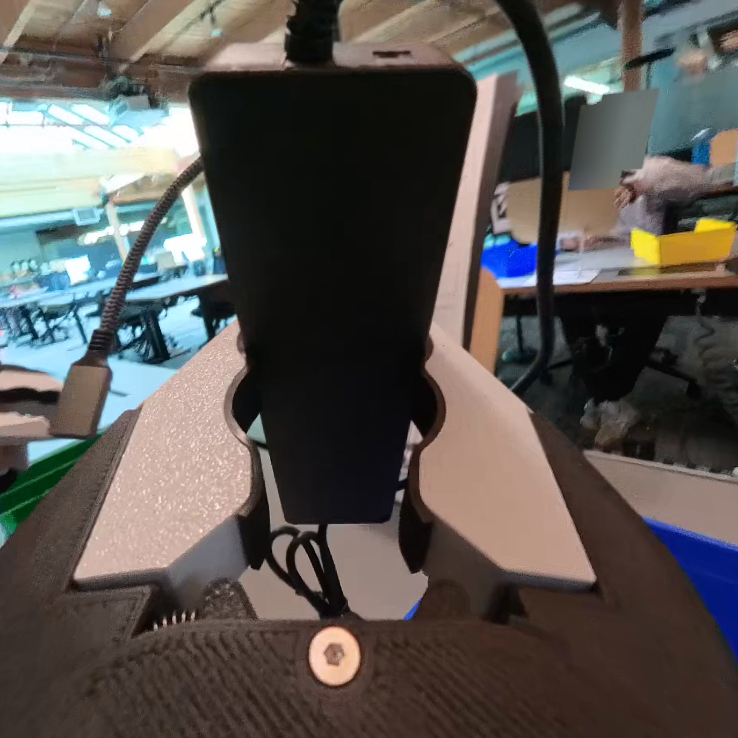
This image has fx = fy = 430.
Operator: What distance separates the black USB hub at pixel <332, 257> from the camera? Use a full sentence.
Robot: In camera coordinates, the black USB hub at pixel <332, 257> has a depth of 8.8 centimeters.
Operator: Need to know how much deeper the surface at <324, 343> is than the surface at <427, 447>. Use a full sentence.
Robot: The depth gap between the surface at <427, 447> and the farther surface at <324, 343> is 2.0 centimeters.
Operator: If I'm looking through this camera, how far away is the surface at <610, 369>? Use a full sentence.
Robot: The surface at <610, 369> is at a depth of 190.8 centimeters.
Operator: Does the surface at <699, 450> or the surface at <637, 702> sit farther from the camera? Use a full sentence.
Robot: Depth comparison of the surface at <699, 450> and the surface at <637, 702>: the farther is the surface at <699, 450>.
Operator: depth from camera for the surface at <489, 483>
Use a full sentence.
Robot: The surface at <489, 483> lies at roughly 7.8 centimeters from the camera.
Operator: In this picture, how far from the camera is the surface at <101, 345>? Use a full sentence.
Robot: Relative to the camera, the surface at <101, 345> sits at a depth of 17.1 centimeters.
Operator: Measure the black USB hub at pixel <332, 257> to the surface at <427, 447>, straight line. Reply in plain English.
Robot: Straight-line distance, the black USB hub at pixel <332, 257> to the surface at <427, 447>: 4.2 centimeters.
